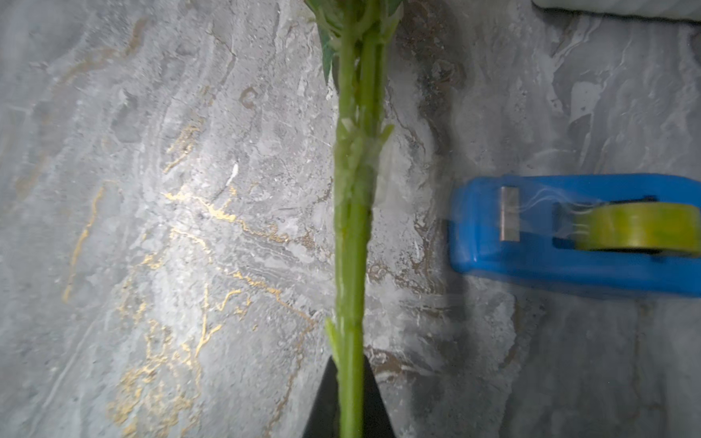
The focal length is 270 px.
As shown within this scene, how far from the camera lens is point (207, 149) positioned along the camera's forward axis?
16.9 cm

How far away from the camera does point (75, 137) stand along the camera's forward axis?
0.166 metres

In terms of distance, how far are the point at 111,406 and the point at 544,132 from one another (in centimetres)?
30.2

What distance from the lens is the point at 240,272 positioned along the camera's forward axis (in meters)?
0.157

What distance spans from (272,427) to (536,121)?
0.242 m

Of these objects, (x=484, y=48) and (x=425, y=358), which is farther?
(x=484, y=48)

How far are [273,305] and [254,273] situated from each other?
0.021 m

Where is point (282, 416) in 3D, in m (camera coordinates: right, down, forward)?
(-0.037, 0.099, 0.144)

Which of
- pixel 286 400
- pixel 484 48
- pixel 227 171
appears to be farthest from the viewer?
pixel 484 48

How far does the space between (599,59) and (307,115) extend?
0.709ft

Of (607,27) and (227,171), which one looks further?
(607,27)

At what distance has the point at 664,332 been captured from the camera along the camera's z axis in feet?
0.539

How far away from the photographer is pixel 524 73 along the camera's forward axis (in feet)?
0.625

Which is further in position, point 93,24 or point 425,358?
point 93,24

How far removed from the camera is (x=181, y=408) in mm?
142

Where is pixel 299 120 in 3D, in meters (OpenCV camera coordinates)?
(-0.033, -0.060, 0.175)

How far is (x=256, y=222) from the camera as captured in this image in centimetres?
16.2

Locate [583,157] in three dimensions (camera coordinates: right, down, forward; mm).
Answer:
(158, -39, 183)

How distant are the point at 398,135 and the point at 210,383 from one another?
176mm

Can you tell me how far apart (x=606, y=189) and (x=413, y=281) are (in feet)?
0.357

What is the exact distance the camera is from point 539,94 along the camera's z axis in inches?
7.42

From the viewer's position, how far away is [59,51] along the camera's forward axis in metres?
0.176

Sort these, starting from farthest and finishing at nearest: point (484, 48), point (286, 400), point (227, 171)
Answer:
point (484, 48), point (227, 171), point (286, 400)
